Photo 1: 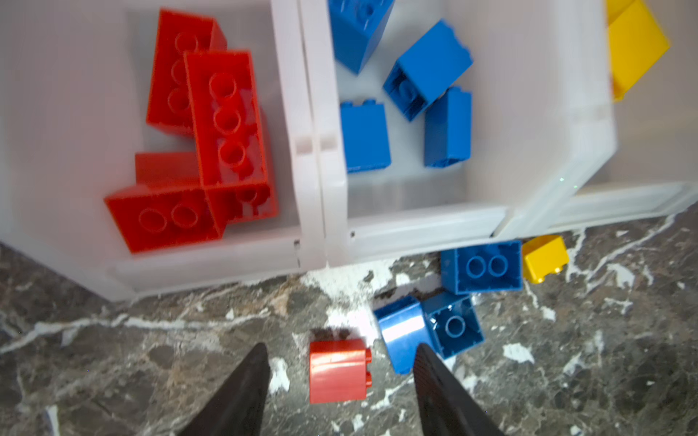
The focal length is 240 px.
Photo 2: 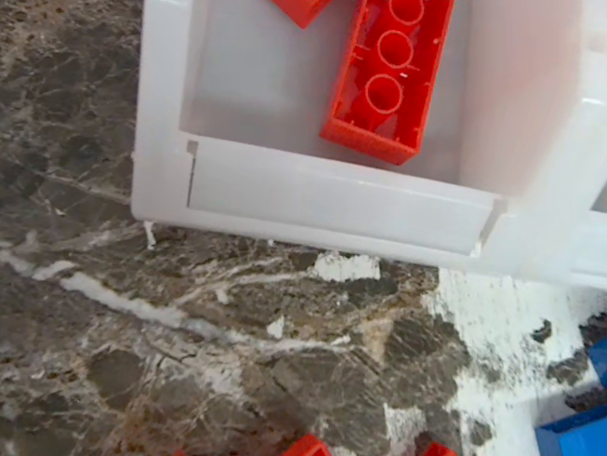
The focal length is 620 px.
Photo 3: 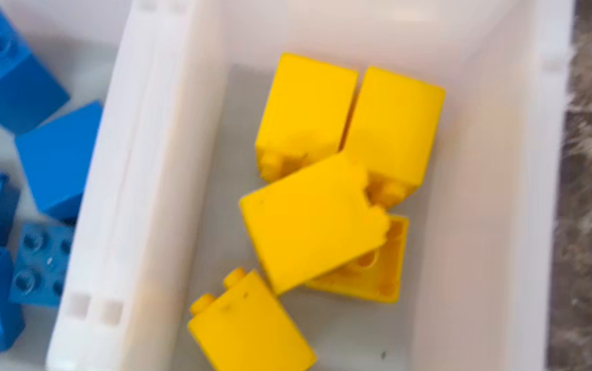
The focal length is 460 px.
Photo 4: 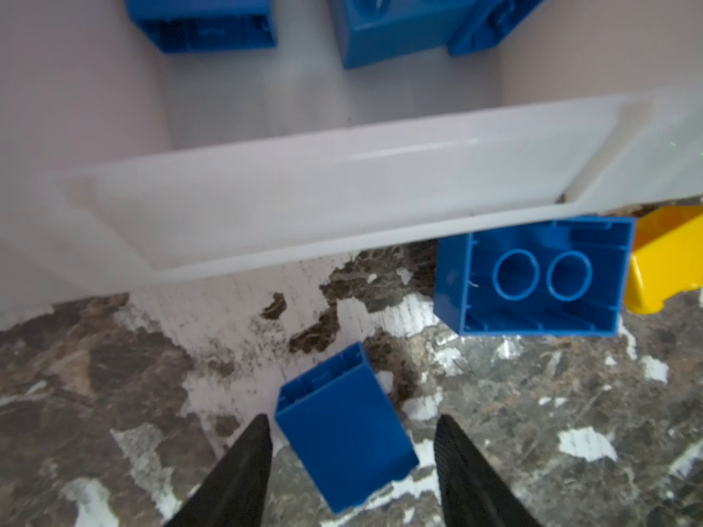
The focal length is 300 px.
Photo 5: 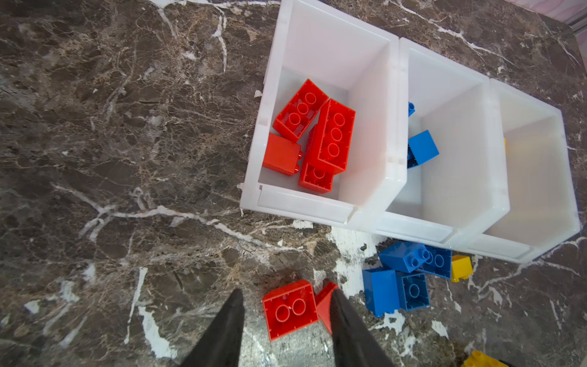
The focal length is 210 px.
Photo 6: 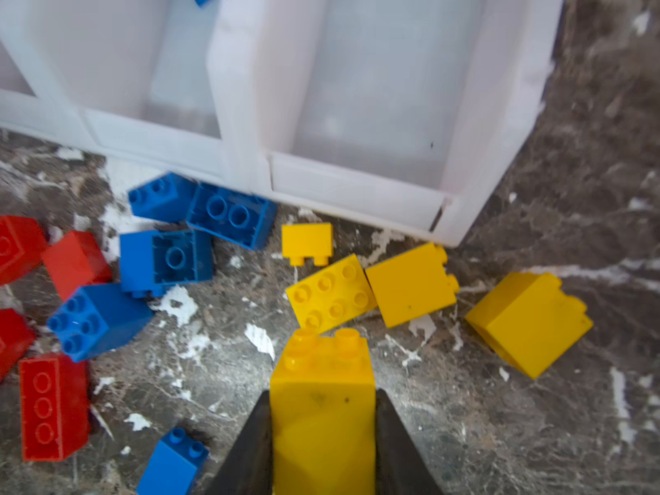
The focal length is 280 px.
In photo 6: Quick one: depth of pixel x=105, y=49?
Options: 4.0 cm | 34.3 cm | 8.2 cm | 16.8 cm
16.8 cm
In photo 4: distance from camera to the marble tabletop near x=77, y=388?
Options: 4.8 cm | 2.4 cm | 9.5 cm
9.5 cm
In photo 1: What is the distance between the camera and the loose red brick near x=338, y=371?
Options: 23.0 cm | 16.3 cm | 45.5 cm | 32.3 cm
16.3 cm
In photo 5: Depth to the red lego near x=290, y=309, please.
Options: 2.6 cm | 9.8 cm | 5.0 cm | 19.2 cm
19.2 cm
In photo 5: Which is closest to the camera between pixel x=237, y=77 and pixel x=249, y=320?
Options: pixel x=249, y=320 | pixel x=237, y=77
pixel x=249, y=320
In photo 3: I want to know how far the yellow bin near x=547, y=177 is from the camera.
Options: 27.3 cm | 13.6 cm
13.6 cm
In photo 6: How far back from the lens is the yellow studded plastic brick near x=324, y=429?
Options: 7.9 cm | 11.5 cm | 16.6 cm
7.9 cm
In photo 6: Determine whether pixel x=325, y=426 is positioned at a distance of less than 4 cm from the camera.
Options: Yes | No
No
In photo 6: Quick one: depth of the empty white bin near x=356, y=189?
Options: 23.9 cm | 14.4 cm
14.4 cm
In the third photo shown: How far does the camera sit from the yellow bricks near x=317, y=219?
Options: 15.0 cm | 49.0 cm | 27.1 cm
15.0 cm
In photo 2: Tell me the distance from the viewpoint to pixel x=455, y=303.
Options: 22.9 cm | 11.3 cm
22.9 cm
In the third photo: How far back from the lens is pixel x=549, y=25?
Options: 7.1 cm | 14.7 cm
14.7 cm
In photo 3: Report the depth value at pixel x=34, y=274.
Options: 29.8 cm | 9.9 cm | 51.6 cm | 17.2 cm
17.2 cm
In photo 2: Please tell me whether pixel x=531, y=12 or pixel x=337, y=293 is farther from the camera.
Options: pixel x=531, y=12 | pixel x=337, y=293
pixel x=337, y=293
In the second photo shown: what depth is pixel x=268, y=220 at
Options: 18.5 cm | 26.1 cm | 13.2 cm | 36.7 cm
18.5 cm
